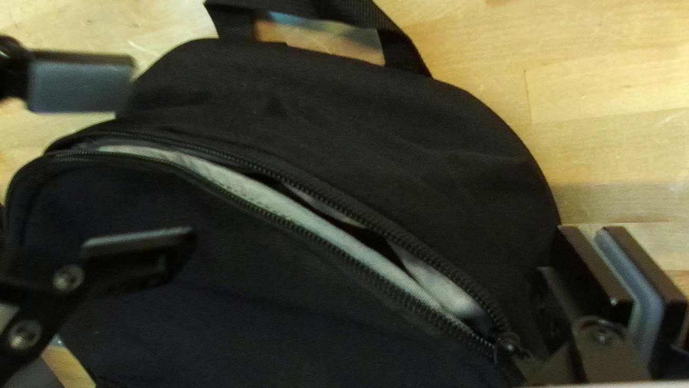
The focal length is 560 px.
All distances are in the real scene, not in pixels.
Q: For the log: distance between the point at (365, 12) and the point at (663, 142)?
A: ~0.144m
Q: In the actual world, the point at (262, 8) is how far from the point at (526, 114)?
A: ~0.137m
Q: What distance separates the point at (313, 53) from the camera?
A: ~0.275m
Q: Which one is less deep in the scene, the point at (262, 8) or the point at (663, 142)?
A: the point at (663, 142)
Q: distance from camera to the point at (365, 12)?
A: ~0.260m
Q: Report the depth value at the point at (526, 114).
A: ~0.262m
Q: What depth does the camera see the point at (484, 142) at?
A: ~0.244m
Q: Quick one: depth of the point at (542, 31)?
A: ~0.241m
